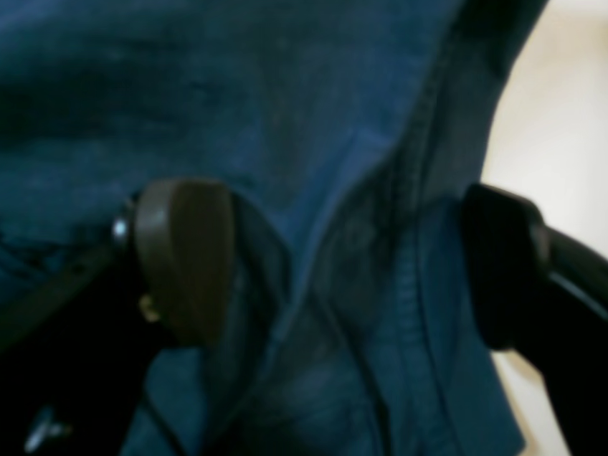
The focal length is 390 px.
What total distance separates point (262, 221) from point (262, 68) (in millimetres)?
36

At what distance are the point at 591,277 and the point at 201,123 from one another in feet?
0.284

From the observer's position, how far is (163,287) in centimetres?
7.6

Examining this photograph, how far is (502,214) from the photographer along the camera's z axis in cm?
7.7

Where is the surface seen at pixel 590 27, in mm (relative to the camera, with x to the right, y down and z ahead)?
(78, -55, 100)

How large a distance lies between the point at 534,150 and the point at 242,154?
0.255 ft

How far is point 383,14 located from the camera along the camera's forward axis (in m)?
0.092

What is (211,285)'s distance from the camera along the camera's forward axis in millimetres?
84

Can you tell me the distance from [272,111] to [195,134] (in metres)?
0.019

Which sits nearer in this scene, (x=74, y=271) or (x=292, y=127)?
(x=74, y=271)

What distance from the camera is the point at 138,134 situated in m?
0.097

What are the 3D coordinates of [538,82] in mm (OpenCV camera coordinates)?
(64, -40, 102)

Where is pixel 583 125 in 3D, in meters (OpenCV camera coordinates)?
(0.076, -0.028, 0.100)

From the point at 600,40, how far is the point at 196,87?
107 millimetres

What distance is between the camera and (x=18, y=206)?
3.70 inches

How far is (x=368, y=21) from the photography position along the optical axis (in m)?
0.093

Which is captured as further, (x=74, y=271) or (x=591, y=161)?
(x=591, y=161)

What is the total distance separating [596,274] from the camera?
61mm

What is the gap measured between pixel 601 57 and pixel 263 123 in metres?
0.093

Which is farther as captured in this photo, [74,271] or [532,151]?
[532,151]

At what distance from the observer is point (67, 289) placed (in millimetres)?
68
